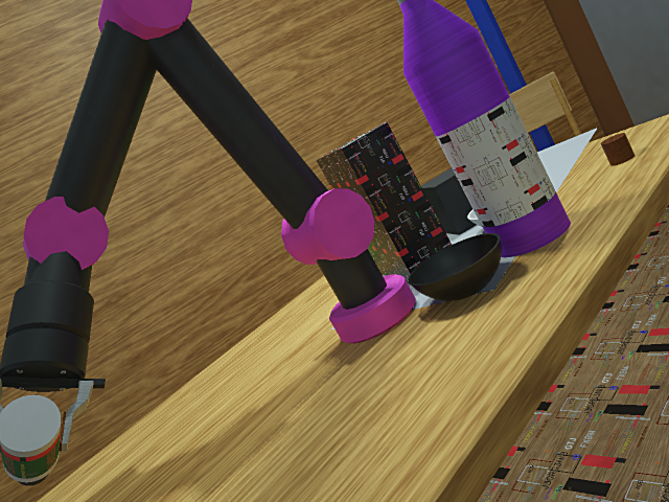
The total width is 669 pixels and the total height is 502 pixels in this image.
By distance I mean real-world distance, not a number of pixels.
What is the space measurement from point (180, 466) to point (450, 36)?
20.24 inches

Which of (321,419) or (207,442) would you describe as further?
(207,442)

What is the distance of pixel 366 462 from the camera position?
15.54 inches

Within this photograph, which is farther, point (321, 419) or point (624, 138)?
point (624, 138)

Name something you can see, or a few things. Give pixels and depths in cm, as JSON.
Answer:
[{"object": "cylinder", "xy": [618, 149], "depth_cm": 71.1}, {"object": "bowl", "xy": [456, 263], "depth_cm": 63.4}, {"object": "bottle", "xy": [29, 438], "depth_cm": 41.1}, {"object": "box", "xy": [388, 200], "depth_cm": 67.1}]

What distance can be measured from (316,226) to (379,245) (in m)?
0.186

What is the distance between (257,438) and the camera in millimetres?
529

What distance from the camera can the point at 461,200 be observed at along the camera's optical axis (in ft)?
2.631

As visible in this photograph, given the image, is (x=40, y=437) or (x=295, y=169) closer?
(x=40, y=437)

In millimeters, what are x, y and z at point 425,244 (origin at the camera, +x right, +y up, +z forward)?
(113, 8, 686)

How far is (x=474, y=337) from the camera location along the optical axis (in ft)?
1.593

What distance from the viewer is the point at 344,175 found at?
2.332 feet

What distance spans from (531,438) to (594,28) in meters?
1.611

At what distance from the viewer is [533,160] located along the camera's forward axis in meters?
0.588

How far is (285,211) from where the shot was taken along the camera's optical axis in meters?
0.602

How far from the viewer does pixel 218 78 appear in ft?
1.824

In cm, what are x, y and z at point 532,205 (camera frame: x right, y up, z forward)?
(20.9, 4.8, 58.7)

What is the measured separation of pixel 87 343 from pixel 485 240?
421mm
